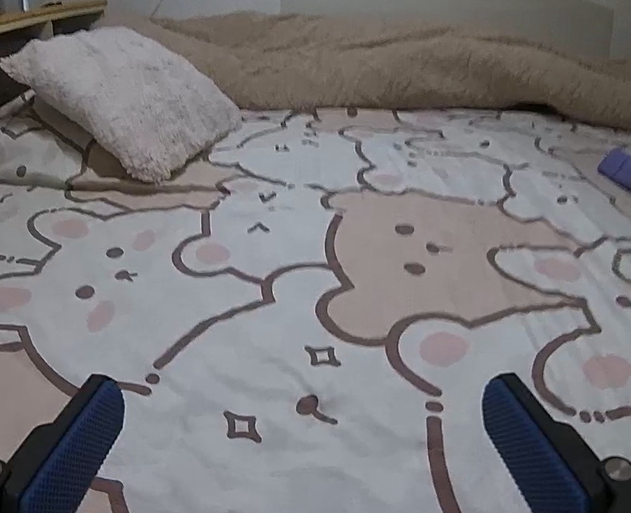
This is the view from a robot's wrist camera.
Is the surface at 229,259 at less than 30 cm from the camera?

no

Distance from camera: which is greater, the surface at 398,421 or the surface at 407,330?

the surface at 407,330

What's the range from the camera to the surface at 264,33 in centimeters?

102.2 cm

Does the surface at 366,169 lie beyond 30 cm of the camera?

yes

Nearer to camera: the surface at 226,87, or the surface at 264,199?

the surface at 264,199

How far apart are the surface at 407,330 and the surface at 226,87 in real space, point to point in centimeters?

76.9 cm

